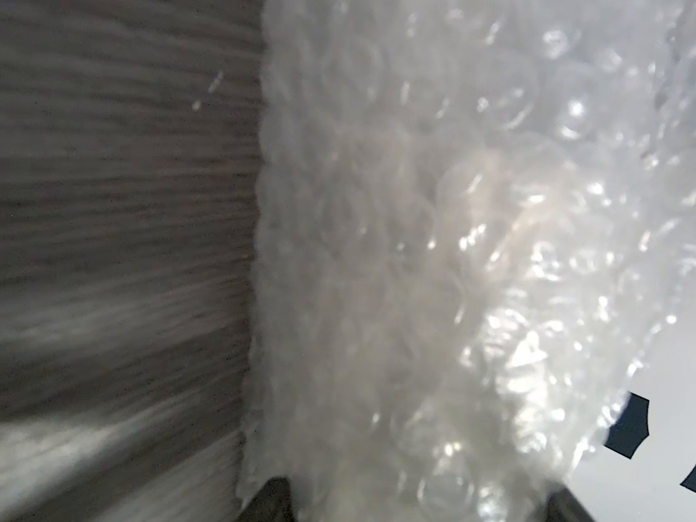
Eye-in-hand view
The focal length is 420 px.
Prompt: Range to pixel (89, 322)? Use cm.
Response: 7.7

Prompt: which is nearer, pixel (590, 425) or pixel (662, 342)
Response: pixel (590, 425)

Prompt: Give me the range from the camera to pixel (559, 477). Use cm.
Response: 7.9

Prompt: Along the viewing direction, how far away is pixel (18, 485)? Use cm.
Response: 7.6

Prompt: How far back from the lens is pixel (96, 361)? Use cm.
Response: 7.9

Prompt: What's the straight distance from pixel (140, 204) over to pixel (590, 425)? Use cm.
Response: 9.5

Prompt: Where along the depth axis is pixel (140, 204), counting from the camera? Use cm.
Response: 7.7

